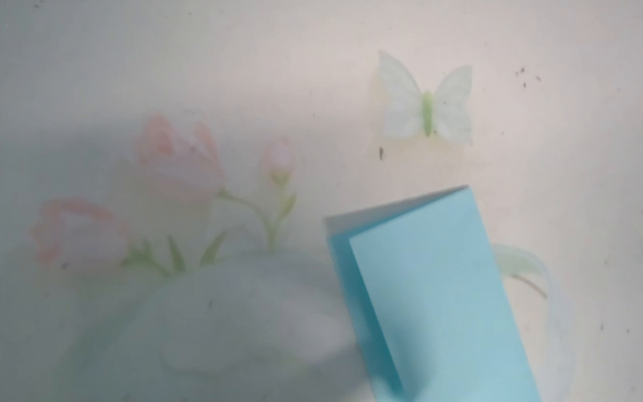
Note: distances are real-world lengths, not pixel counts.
Query: Please estimate how far point (395, 234) lies from point (481, 198). A rough figure will do. Tell me briefly.
Result: Estimated: 4 centimeters.
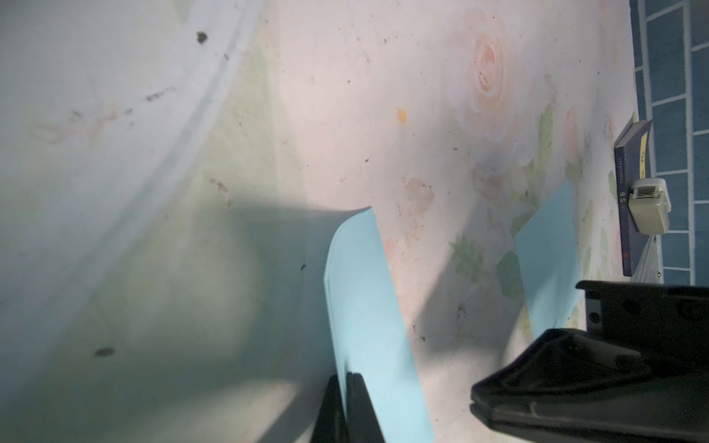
Query: Please estimate how far point (544, 101) lies from point (122, 67). A rough figure will do. Tell me briefly.
Result: Estimated: 26 centimeters.
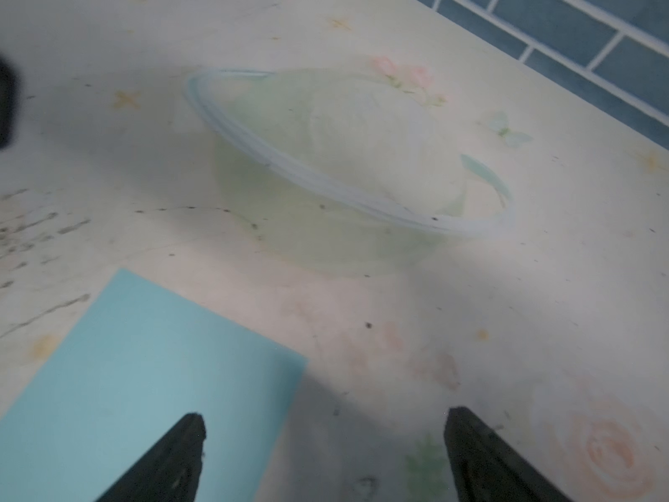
Query: Please estimate how far point (60, 172) lies from point (277, 238). A rough figure will do. Tell me briefly.
Result: Estimated: 15 centimeters.
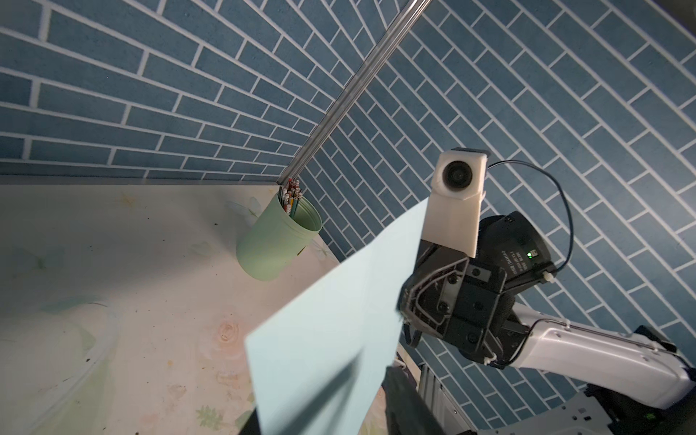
Query: Please estimate how far point (485, 398) lies from point (602, 347). A rough figure will do. Tell me briefly.
Result: Estimated: 53 centimeters.
